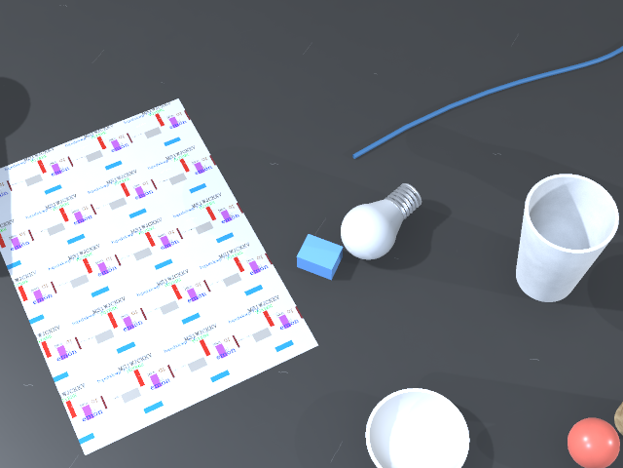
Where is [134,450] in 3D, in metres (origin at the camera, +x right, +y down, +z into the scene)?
(-0.141, 0.173, 0.816)

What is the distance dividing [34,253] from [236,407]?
0.768 ft

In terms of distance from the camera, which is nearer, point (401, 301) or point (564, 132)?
point (401, 301)

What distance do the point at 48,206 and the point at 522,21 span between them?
51.1 cm

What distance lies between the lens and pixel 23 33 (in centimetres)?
104.2

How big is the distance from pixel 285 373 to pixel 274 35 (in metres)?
0.372

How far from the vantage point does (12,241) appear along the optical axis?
91.5cm

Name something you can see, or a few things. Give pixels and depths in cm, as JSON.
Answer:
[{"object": "block", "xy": [319, 256], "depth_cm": 88.7}, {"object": "bulb", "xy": [378, 222], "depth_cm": 87.1}]

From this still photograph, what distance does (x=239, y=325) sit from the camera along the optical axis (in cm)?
87.3

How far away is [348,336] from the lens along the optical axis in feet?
2.848

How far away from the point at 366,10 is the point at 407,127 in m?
0.158

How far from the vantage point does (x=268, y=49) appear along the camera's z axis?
1.032 meters

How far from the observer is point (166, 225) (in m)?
0.924

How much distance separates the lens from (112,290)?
0.890 m

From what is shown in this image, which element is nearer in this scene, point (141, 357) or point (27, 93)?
point (141, 357)

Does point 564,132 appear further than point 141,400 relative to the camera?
Yes

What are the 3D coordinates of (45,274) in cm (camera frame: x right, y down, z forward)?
(-23.4, 3.6, 89.8)

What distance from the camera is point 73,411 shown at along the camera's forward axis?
32.78 inches
